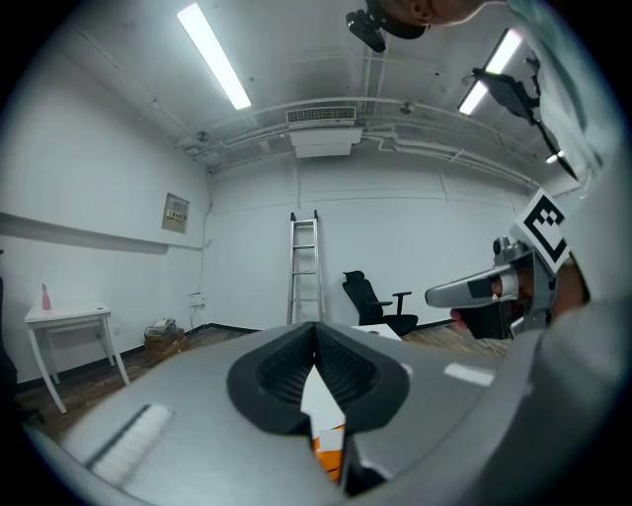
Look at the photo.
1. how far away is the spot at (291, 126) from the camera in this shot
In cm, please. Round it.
146
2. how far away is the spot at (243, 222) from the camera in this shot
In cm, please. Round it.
212
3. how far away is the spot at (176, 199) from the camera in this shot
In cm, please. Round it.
159
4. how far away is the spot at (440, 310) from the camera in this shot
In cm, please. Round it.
170
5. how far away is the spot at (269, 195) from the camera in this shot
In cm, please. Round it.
212
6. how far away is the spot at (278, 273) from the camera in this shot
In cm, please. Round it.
200
